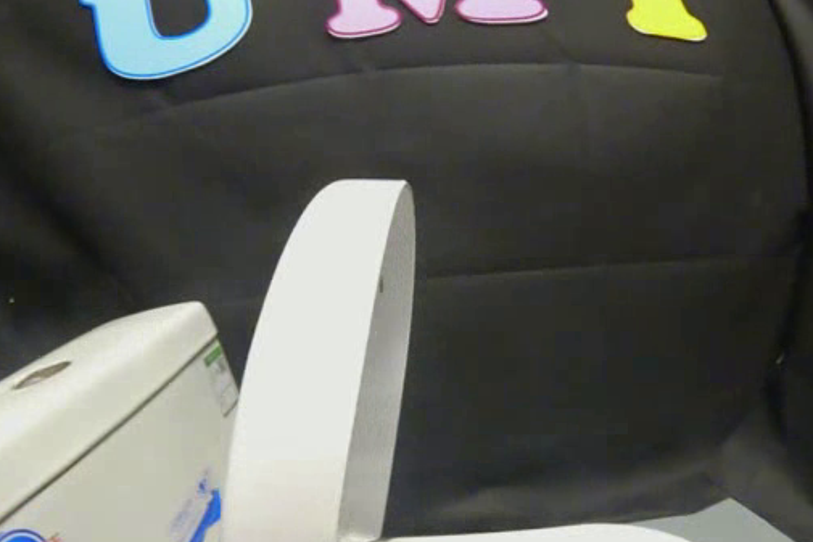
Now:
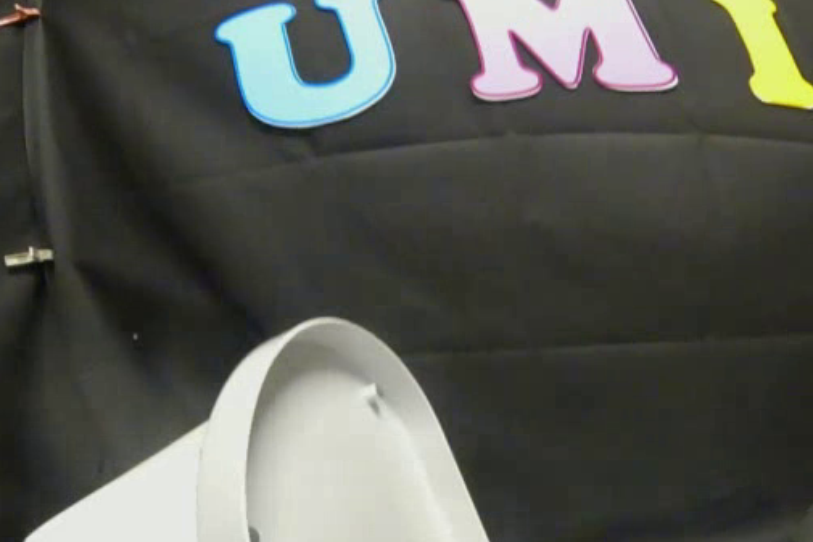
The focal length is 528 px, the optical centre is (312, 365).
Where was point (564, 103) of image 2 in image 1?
[423, 37]
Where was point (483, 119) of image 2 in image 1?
[340, 58]
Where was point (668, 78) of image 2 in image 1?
[537, 10]
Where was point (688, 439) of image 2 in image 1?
[576, 371]
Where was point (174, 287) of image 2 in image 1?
[42, 247]
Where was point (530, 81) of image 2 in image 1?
[388, 18]
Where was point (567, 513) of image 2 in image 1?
[461, 453]
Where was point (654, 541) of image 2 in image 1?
[554, 477]
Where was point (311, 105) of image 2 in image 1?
[167, 56]
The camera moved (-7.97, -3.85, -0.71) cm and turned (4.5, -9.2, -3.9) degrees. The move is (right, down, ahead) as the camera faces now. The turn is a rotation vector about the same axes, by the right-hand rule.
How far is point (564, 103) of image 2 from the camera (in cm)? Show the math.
Same point in image 1: (423, 37)
Lens distortion: too large to triangulate
Depth by eye ≈ 65.5 cm
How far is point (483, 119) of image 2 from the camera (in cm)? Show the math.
Same point in image 1: (340, 58)
Lens distortion: too large to triangulate
Depth by eye ≈ 70.8 cm
